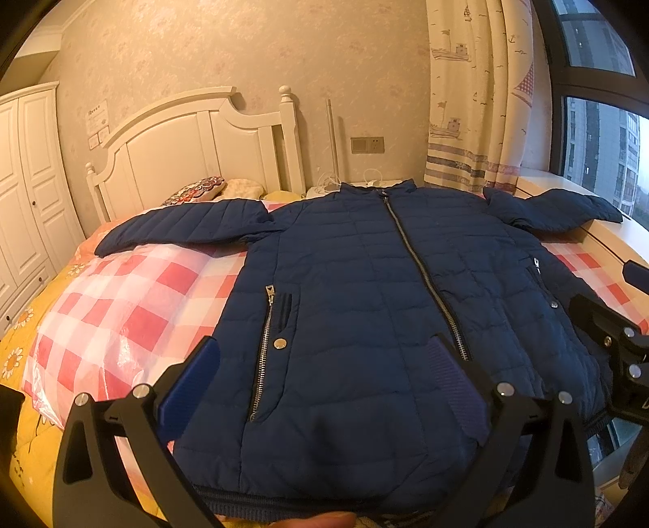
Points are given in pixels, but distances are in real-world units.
How far off is the spot at (343, 445) from the spot at (256, 310)? Answer: Close to 0.182 m.
How far from the spot at (486, 273) is the spot at (181, 381)? Answer: roughly 0.335 m
closer one? the spot at (343, 445) / the spot at (486, 273) Answer: The spot at (343, 445) sits closer.
